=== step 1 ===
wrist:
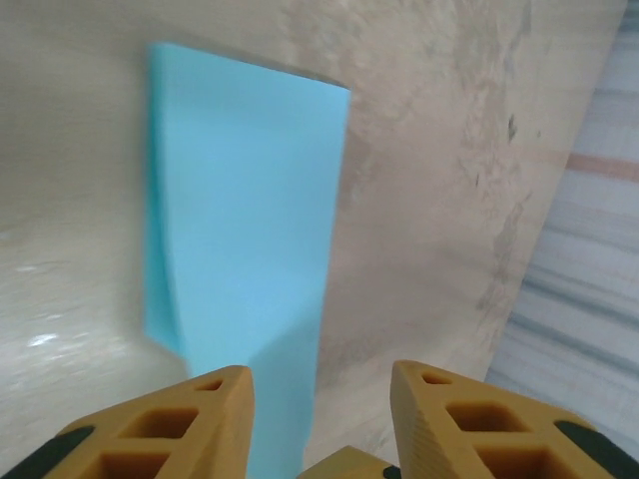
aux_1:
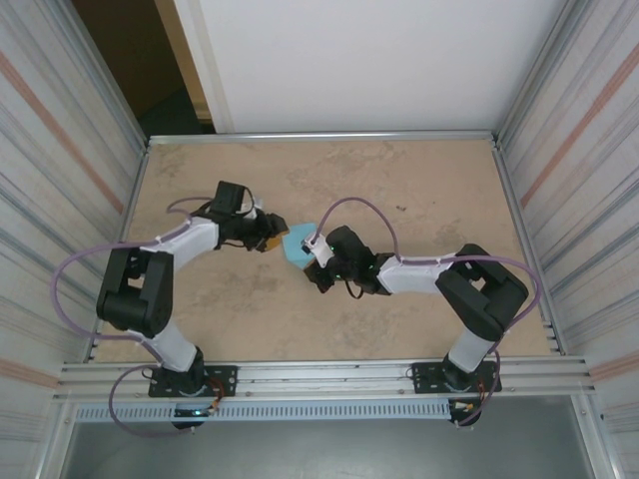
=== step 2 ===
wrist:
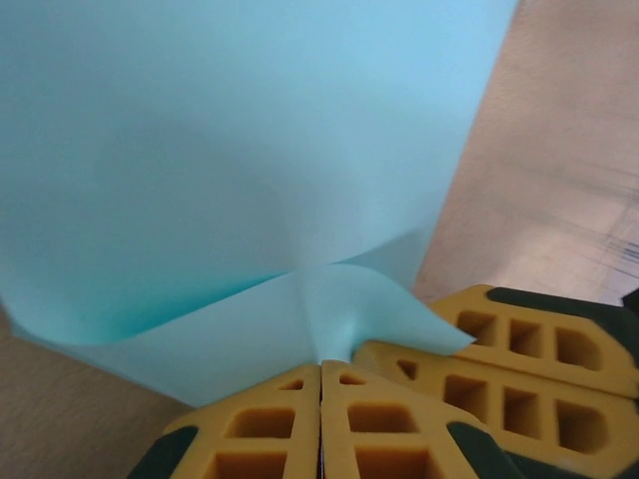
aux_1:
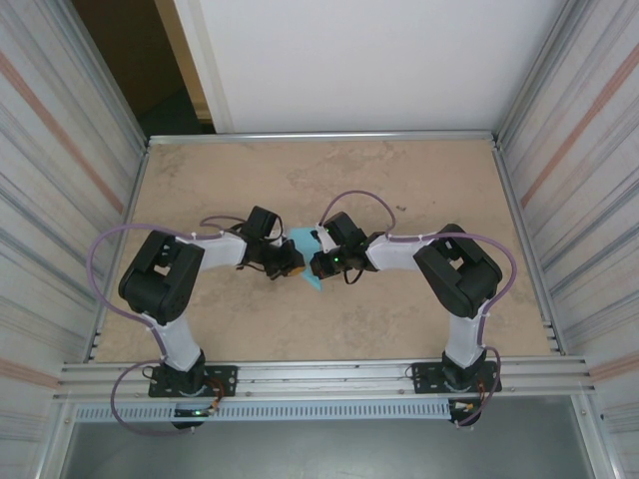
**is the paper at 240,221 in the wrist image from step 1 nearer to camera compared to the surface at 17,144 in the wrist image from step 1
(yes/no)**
no

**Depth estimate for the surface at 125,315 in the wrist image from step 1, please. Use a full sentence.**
The distance from the camera to the surface at 125,315 in the wrist image from step 1 is 137 mm.

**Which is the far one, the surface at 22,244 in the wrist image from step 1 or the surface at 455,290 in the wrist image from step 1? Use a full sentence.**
Between the surface at 22,244 in the wrist image from step 1 and the surface at 455,290 in the wrist image from step 1, the object deeper in the scene is the surface at 455,290 in the wrist image from step 1.

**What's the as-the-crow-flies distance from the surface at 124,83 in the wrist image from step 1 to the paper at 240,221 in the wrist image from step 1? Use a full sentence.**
The vector from the surface at 124,83 in the wrist image from step 1 to the paper at 240,221 in the wrist image from step 1 has a length of 65 mm.

